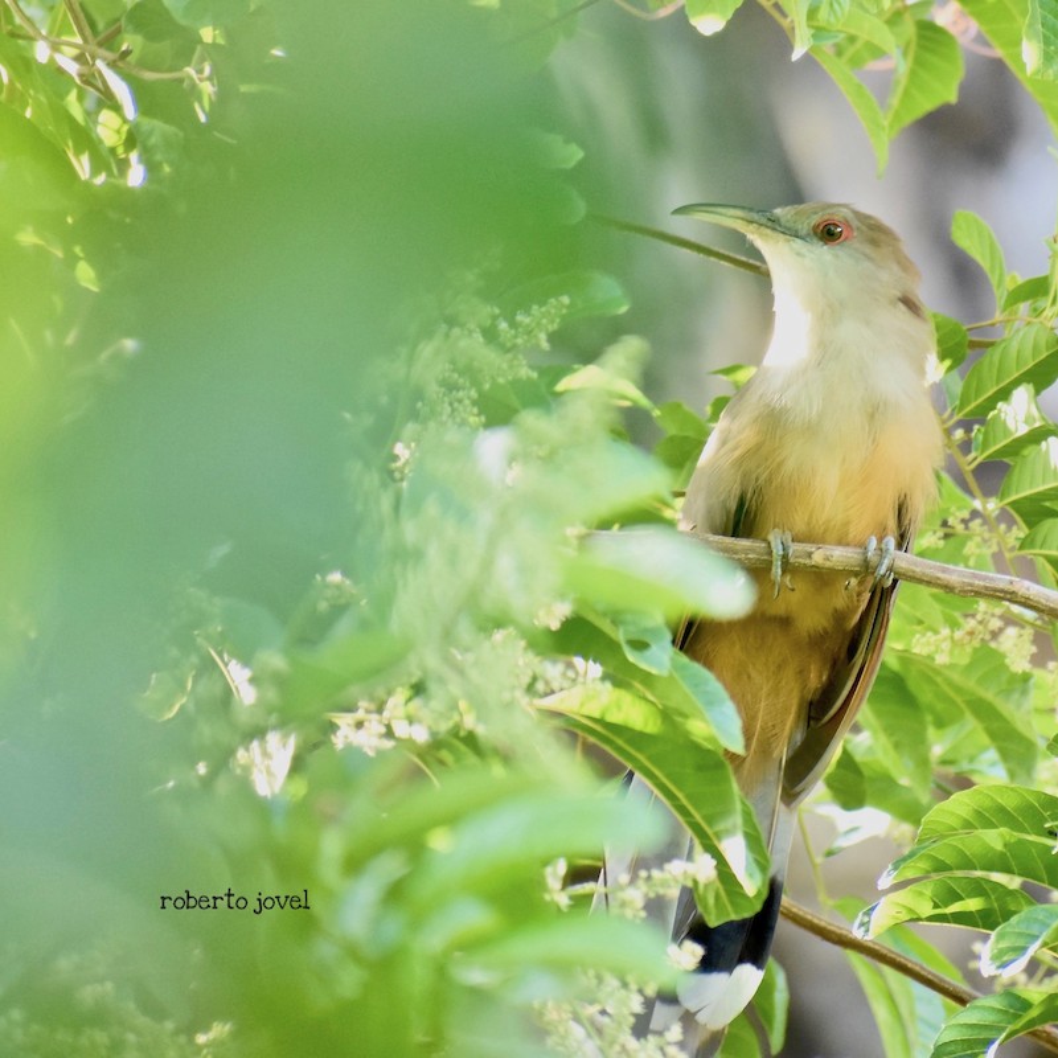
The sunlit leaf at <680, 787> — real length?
About 9.7 cm
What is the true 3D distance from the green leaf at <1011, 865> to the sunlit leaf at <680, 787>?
About 12.1 cm
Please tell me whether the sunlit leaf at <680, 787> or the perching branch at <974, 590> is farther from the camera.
The perching branch
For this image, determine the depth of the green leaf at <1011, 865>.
About 81.5 cm
